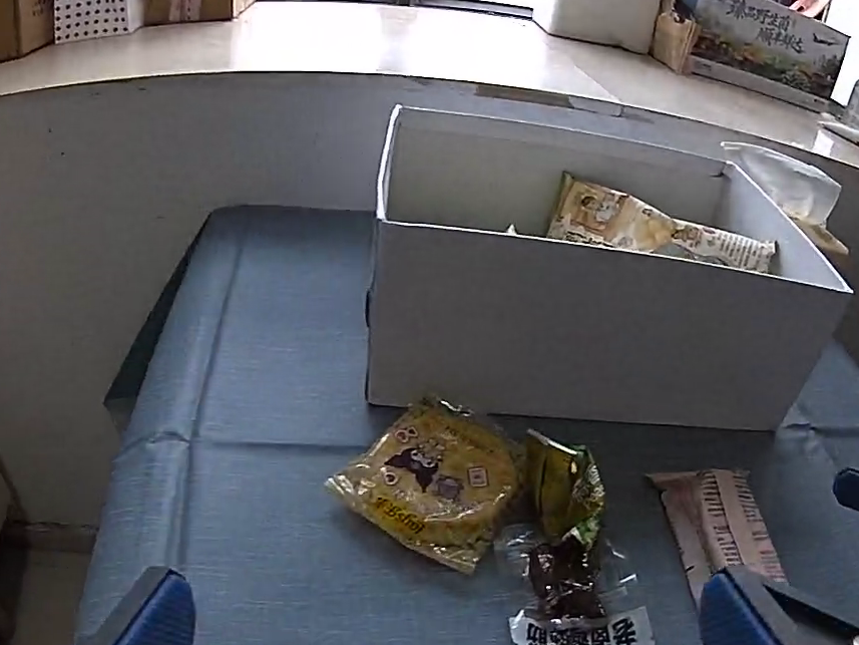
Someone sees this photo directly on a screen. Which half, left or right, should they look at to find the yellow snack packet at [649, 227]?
right
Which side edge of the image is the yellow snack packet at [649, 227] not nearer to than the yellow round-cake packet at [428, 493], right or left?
left
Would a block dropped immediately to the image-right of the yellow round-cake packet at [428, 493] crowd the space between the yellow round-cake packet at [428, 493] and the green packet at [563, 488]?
yes
